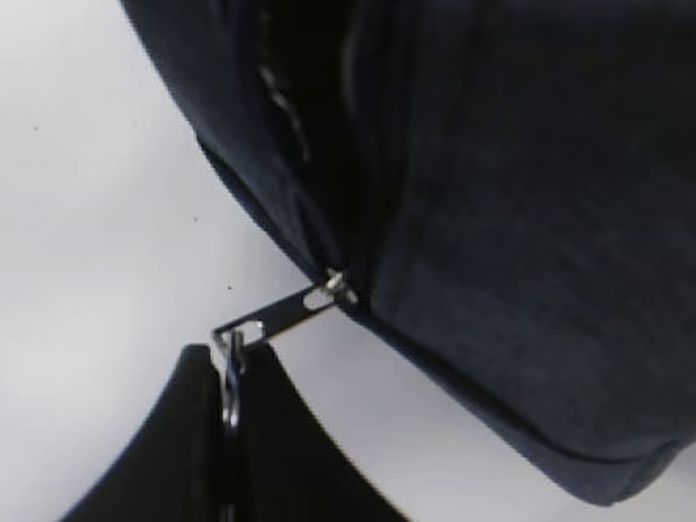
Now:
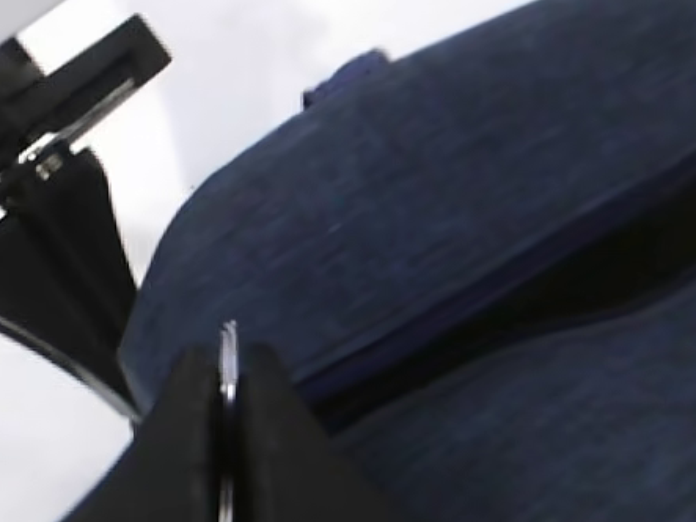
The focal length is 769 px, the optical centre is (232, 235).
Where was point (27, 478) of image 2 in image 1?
[88, 320]
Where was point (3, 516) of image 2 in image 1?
[69, 372]
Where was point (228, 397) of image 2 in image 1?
on the gripper
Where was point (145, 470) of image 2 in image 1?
on the gripper
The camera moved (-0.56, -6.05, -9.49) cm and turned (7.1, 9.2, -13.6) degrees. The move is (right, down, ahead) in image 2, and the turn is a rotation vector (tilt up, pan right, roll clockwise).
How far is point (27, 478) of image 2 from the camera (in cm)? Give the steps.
In image 1: (88, 320)
Lens distortion: small
Corrected for the turn = (88, 320) rotated by (-7.1, -9.2, 13.6) degrees = (-77, 370)
Shift in y = 370 − 478 = -108 px
Pixels from centre = 370 − 235 = 135 px
Depth = (focal length × move down − pixels from centre × move ahead) / shift = (769 × (-6.05) − 135 × (-9.49)) / (-108) = (-4652.45 − (-1281.15)) / (-108) = -3371.3 / (-108) = 31.2 cm
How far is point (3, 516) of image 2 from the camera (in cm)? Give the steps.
In image 1: (69, 372)
Lens distortion: small
Corrected for the turn = (69, 372) rotated by (-7.1, -9.2, 13.6) degrees = (-114, 421)
Shift in x = -114 − 3 = -117 px
Pixels from centre = -114 − 232 = -346 px
Depth = (focal length × move right − pixels from centre × move ahead) / shift = (769 × (-0.56) − (-346) × (-9.49)) / (-117) = (-430.64 − 3283.54) / (-117) = -3714.18 / (-117) = 31.7 cm
